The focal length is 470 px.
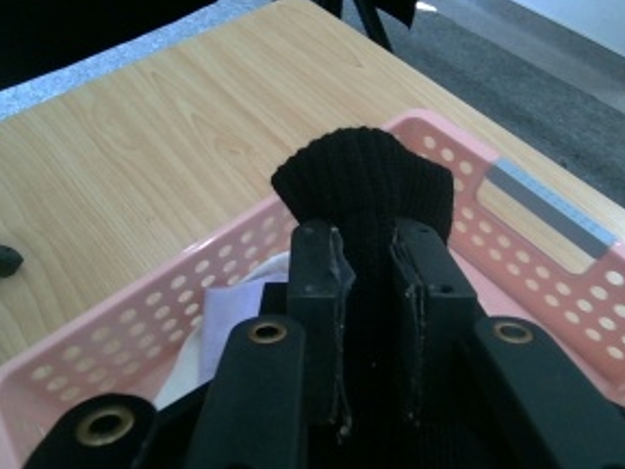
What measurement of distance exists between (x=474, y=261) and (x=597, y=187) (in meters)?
1.046

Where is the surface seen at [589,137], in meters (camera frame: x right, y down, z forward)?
(0.754, -0.263, 1.267)

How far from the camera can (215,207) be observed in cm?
36.4

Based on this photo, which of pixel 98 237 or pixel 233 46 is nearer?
pixel 98 237

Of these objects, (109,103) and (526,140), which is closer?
(109,103)

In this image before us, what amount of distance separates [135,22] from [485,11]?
1135 mm

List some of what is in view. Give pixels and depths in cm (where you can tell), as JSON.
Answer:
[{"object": "pink basket", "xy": [619, 318], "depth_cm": 26.5}, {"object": "black knit cloth", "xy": [363, 183]}]

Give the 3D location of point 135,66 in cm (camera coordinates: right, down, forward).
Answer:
(-17.2, -16.4, 45.8)

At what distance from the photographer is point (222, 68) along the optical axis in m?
0.455

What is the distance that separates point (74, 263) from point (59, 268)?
10mm

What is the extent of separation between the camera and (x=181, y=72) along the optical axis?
452 millimetres

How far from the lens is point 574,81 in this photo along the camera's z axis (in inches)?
54.84

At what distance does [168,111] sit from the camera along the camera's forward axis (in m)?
0.421

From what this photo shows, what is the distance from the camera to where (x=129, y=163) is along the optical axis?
1.267 feet

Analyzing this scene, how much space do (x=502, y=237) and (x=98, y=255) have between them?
0.279 m

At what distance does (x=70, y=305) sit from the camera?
31.9 centimetres

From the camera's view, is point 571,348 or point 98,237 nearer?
point 571,348

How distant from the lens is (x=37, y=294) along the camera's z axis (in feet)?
1.059
